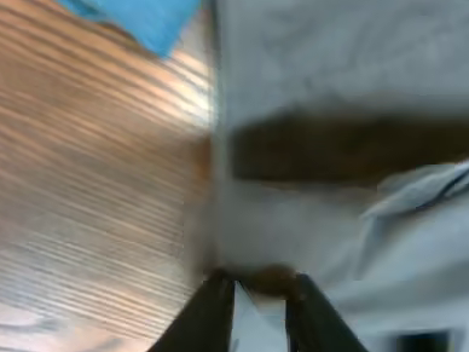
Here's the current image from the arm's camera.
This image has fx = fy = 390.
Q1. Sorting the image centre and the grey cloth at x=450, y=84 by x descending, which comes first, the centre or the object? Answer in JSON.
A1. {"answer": "the object"}

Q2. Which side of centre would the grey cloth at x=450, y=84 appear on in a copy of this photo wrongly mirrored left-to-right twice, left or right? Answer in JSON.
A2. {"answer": "right"}

